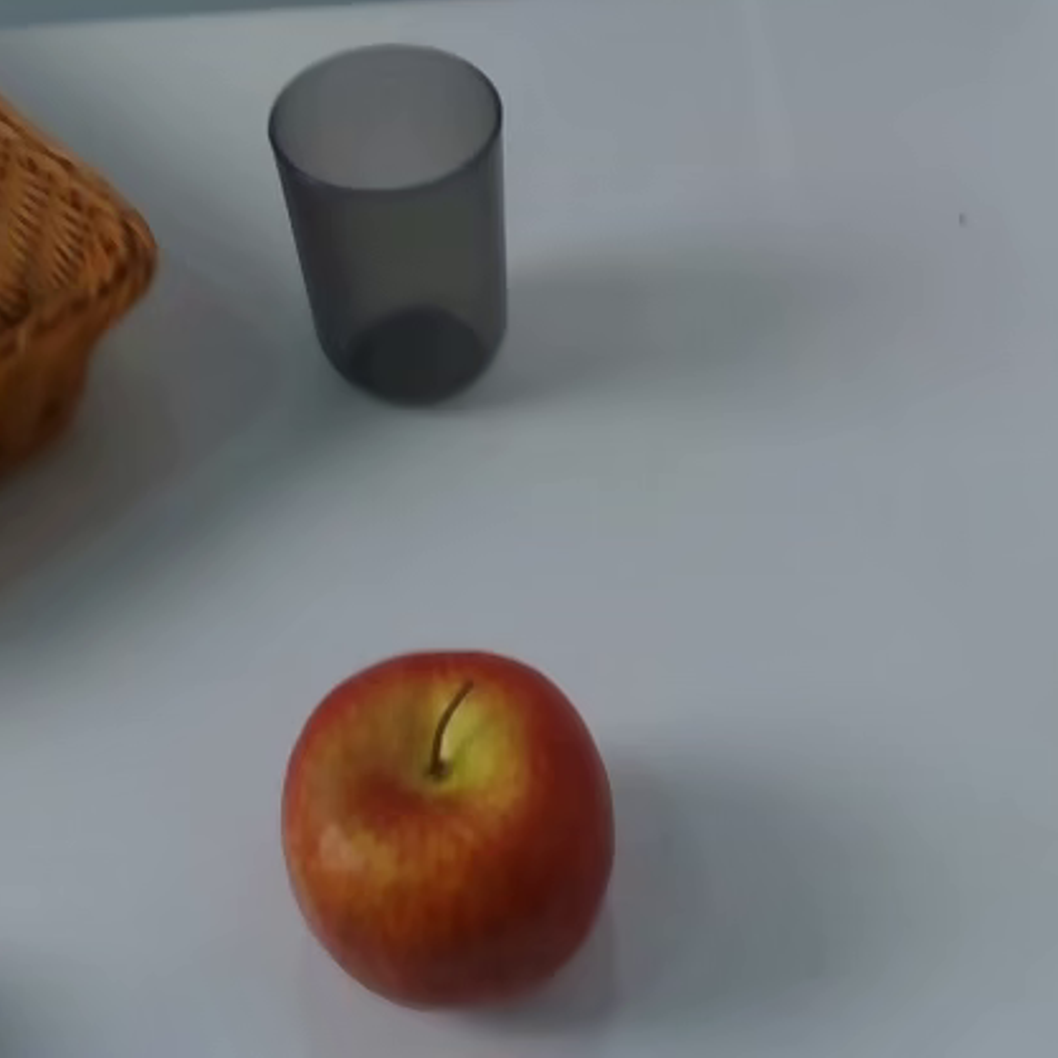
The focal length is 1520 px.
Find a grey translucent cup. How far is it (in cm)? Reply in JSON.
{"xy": [388, 132], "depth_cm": 49.7}
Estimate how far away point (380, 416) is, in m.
0.507
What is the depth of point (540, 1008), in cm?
38.0
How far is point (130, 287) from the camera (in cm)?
45.9
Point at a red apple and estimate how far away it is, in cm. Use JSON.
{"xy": [449, 818], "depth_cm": 33.6}
